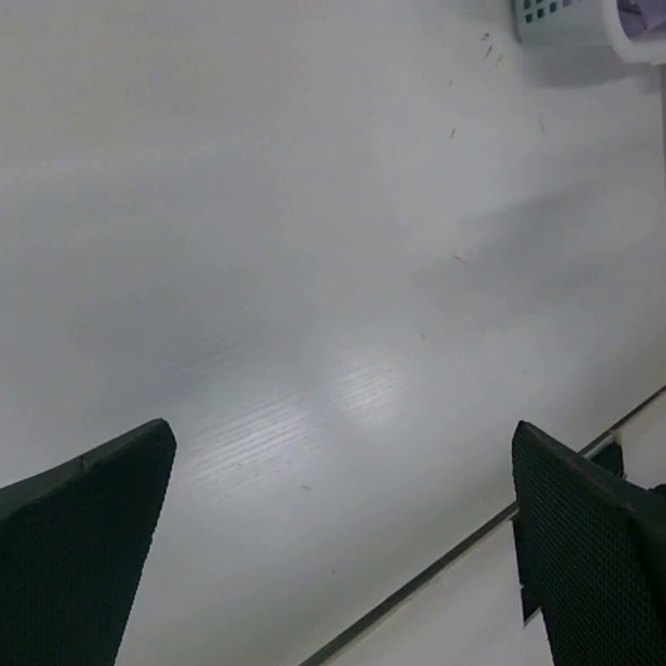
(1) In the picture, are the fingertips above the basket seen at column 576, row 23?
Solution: No.
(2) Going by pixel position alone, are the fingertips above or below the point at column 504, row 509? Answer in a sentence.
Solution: The fingertips appear above the point at column 504, row 509 in the photo.
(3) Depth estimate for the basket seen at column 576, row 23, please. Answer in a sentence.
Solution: The distance from the camera to the basket is 43.0 centimeters.
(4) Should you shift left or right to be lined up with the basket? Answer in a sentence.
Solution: In the photo, the basket is found to the right of the gripper.
